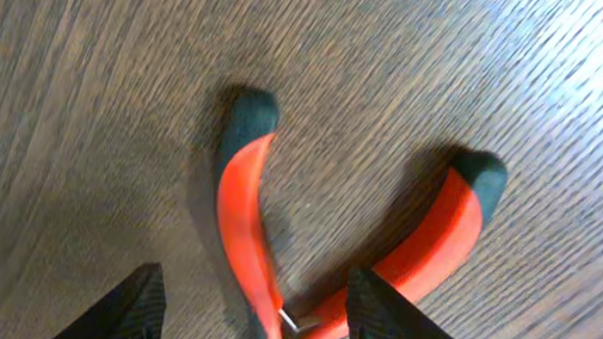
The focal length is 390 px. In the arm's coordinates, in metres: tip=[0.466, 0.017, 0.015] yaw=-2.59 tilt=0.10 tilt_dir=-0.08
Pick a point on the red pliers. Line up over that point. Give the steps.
Red pliers: at (430, 253)
Going straight down, the gripper lands at: (254, 248)
Error right in the picture: about 0.047 m
Error up in the picture: about 0.000 m
Picture right, in the arm's axes = (cos(yaw), sin(yaw)) = (cos(-2.59), sin(-2.59)) = (-0.852, -0.524)
Picture up, in the arm's axes = (-sin(yaw), cos(yaw)) = (0.524, -0.852)
Move = error right * picture right + error up * picture up = 0.047 * (-0.852, -0.524) + 0.000 * (0.524, -0.852) = (-0.040, -0.025) m
Target = tip + move = (0.466, 0.017) + (-0.040, -0.025) = (0.426, -0.008) m
Distance to move = sqrt((-0.040)^2 + (-0.025)^2) = 0.047 m
Lined up before moving (within 0.02 m)? 0.047 >= 0.02, so no
